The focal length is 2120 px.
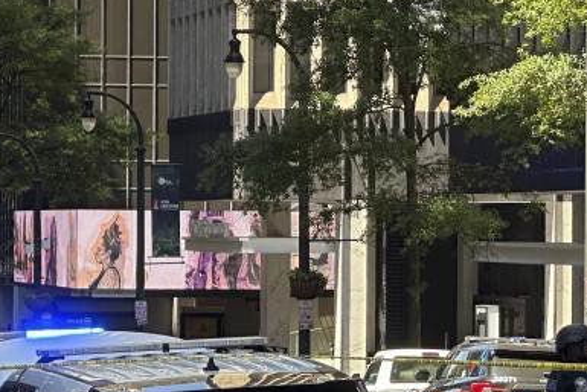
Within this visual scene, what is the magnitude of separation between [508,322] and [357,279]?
4917 millimetres

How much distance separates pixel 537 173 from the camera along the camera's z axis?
50.2m

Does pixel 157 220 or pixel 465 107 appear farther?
pixel 157 220

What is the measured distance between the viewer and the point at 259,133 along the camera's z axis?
42.9 meters

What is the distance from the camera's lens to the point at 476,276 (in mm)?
61345

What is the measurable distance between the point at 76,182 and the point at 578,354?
55.7m

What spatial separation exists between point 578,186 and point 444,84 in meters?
9.81

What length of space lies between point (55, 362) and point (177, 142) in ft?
213

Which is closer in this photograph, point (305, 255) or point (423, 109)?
point (305, 255)

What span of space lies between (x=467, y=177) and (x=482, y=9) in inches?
177

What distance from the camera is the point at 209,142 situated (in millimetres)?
71489

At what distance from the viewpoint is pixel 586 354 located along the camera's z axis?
14962 mm

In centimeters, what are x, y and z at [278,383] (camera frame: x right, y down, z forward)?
(-7, 87, 980)

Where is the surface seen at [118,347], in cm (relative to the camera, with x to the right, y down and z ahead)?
(-106, 91, 1273)

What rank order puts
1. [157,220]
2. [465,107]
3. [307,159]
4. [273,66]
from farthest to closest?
1. [273,66]
2. [157,220]
3. [307,159]
4. [465,107]

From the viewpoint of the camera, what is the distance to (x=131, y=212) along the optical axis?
235ft

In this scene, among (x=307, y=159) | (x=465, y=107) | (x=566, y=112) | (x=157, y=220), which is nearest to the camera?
(x=566, y=112)

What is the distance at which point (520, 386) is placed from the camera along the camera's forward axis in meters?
26.8

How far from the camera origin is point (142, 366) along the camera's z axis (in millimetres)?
10237

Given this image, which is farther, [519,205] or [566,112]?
[519,205]

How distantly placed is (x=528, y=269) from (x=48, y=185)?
18.5m

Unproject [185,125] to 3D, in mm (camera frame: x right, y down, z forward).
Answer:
(-3825, -2472, 75105)

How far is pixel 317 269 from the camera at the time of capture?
64158 mm
